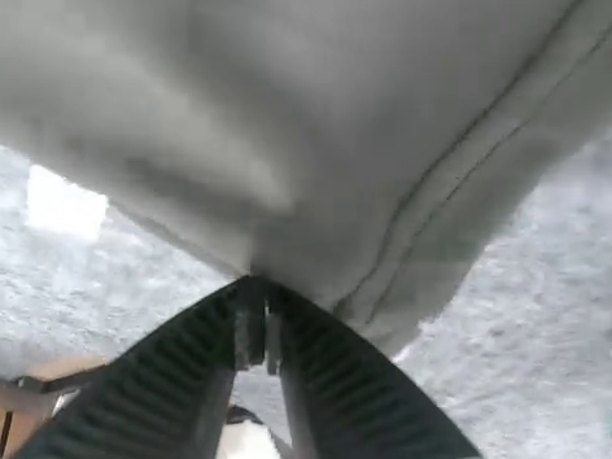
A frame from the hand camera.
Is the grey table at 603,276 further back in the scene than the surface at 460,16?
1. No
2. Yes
2.
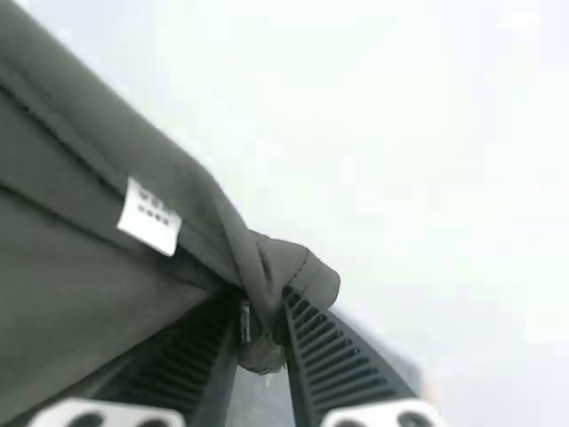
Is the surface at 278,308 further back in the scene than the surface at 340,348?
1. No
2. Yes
2.
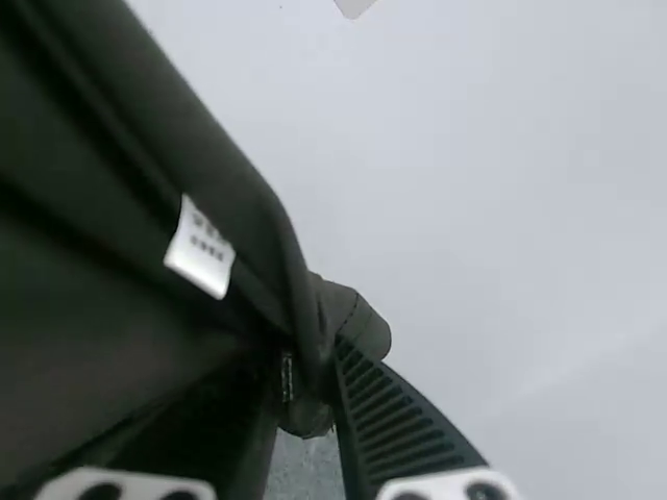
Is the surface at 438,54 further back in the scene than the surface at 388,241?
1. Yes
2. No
2.
